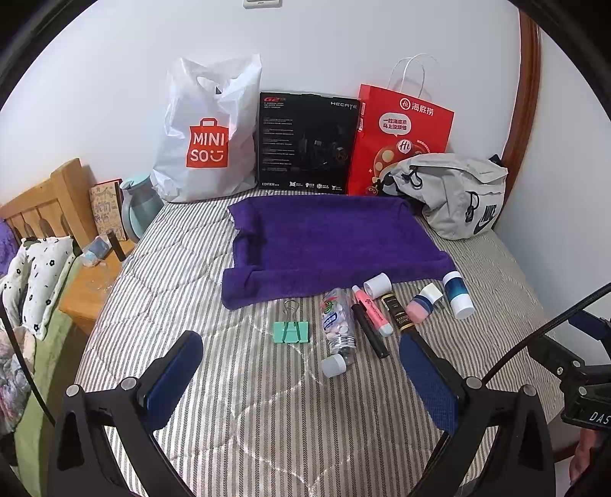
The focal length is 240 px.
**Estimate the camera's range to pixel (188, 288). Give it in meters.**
0.317 meters.

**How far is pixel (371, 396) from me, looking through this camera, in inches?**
8.8 inches.

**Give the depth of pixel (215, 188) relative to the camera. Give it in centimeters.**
45.9 centimeters.

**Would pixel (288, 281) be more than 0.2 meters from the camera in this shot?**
Yes.

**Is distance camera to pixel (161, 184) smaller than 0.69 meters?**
Yes.

